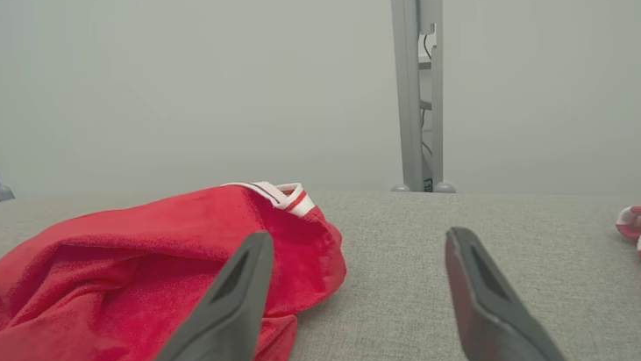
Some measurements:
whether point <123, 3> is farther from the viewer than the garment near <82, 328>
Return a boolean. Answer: True
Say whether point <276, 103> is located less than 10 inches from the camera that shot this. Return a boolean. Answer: False
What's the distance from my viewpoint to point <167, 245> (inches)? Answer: 9 inches.
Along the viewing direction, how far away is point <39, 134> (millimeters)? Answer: 958 millimeters.
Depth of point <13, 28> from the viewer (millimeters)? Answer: 851 millimeters.
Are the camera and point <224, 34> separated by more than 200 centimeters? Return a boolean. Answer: False
